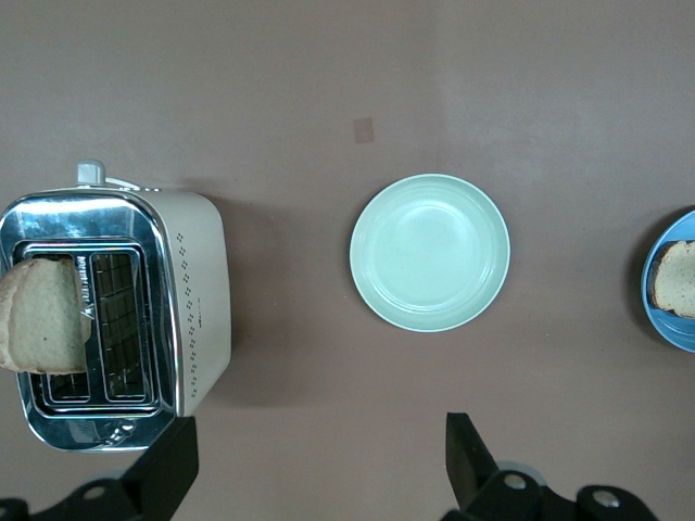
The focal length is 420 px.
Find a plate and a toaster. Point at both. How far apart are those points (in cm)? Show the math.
Plate: pixel (430, 239), depth ≈ 53.6 cm
Toaster: pixel (146, 249), depth ≈ 36.5 cm
Offset across the image ≈ 28.0 cm
Depth offset = 53.6 − 36.5 = 17.1 cm
Distance = √(offset across the image² + depth offset²) = √(28.0² + 17.1²) = 32.8 cm
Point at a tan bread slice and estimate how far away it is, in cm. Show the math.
Position in the image: (45, 326)
Edge pixels: (45, 259), (45, 372)
Span in the image = 372 − 259 = 113 px
Real span ≈ 9.8 cm
Depth = focal length × real span / span in the image = 420 × 9.8 / 113 = 36.4 cm
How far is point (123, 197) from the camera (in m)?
0.359
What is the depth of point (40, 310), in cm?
35.8
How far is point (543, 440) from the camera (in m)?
0.586
